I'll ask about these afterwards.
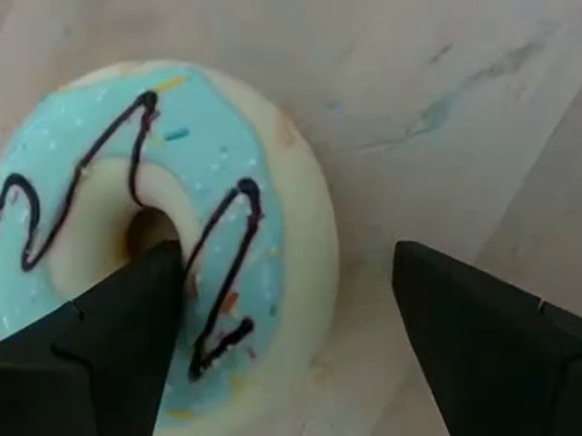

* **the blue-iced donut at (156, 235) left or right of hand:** Left
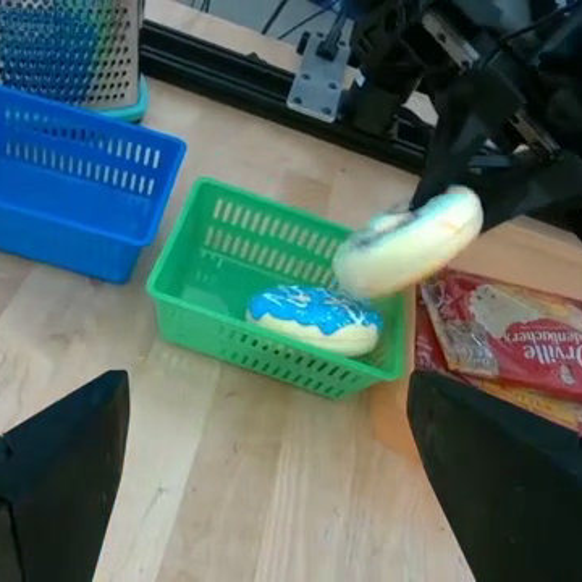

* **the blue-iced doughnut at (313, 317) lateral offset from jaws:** 4.2 centimetres to the right
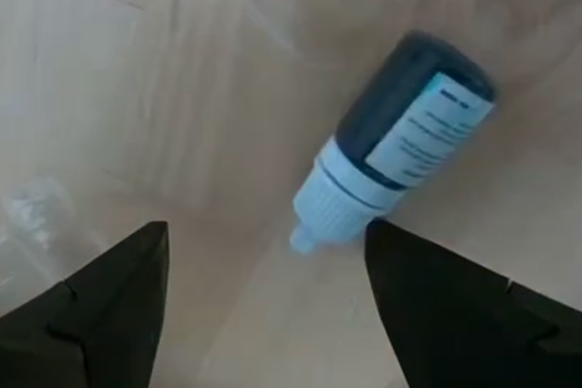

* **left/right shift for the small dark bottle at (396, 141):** 2.2 centimetres to the right
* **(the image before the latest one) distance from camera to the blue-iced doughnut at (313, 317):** 29.9 centimetres
